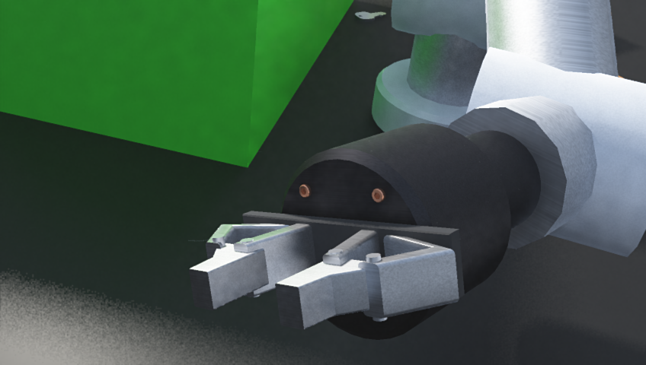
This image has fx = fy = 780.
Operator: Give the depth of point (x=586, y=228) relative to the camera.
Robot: 39.0 cm.
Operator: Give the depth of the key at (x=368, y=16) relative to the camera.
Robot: 83.3 cm.
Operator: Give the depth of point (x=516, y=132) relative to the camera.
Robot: 35.6 cm.
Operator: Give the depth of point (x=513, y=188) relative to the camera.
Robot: 33.1 cm.
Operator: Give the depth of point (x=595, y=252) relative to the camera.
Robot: 52.5 cm.
